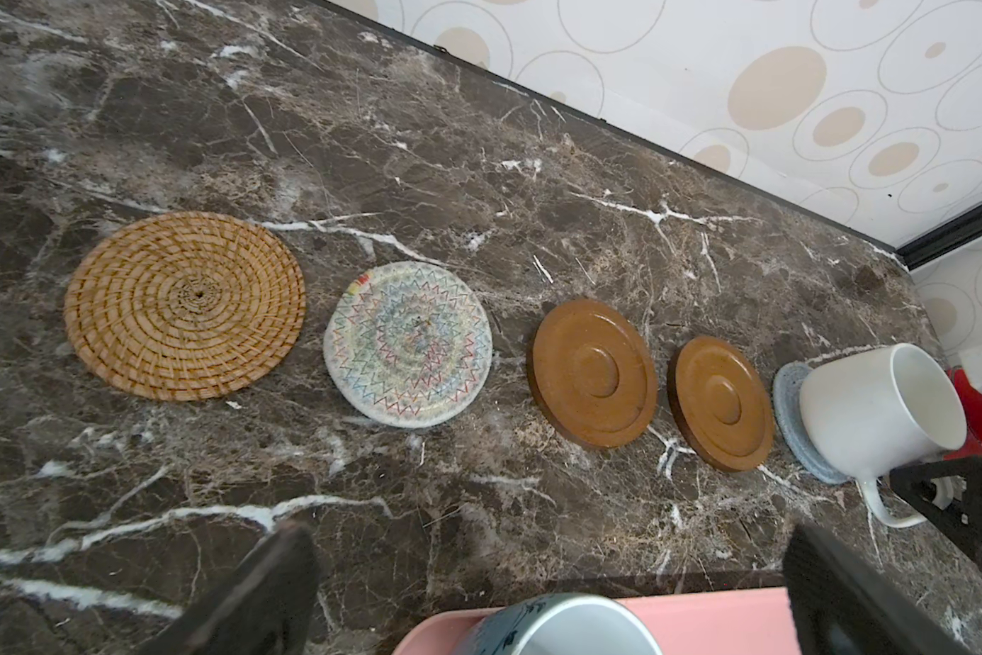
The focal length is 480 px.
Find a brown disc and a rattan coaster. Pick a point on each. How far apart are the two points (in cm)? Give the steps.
Brown disc: at (593, 375), depth ≈ 36.3 cm
Rattan coaster: at (183, 312), depth ≈ 25.7 cm
Difference across the image ≈ 23.5 cm
Depth difference = 36.3 - 25.7 = 10.6 cm
Straight-line distance = √(difference across the image² + depth difference²) = √(23.5² + 10.6²) = 25.8 cm
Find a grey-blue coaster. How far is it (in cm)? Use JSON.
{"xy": [792, 371], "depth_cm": 47.9}
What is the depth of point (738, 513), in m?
0.379
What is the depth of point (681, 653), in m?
0.303
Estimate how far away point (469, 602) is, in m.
0.265
